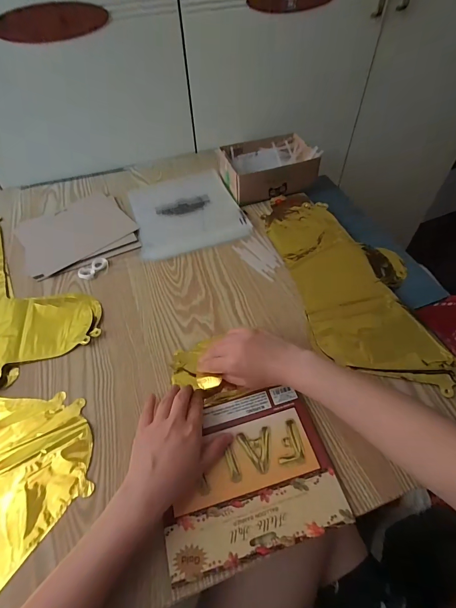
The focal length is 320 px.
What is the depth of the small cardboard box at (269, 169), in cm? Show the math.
Edge pixels: (219, 173), (322, 154)
Actual size ~ 22.4 cm
Size in the image = sqrt((322 - 219)**2 + (173 - 154)**2) = 105 px
Distance = focal length * actual size / size in the image = 320 * 22.4 / 105 = 68.3 cm
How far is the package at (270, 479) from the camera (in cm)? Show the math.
Edge pixels: (168, 573), (345, 495)
Actual size ~ 22.3 cm
Size in the image = sqrt((345 - 168)**2 + (573 - 495)**2) = 193 px
Distance = focal length * actual size / size in the image = 320 * 22.3 / 193 = 37.0 cm
